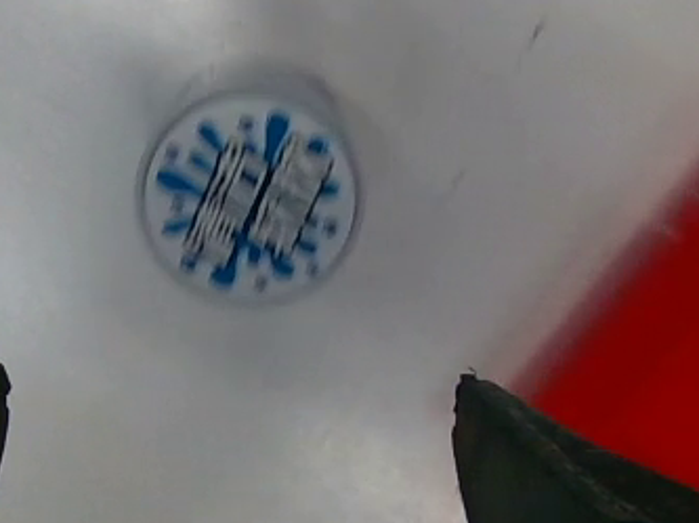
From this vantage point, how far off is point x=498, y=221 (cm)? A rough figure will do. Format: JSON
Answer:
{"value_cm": 31}
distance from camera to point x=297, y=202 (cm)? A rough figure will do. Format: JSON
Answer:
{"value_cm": 23}
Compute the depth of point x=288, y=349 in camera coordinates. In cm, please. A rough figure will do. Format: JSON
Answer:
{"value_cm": 32}
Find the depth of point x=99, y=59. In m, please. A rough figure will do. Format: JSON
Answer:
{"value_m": 0.28}
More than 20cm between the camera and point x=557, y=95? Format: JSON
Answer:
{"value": true}
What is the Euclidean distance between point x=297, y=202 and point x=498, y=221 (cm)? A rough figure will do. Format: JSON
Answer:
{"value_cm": 11}
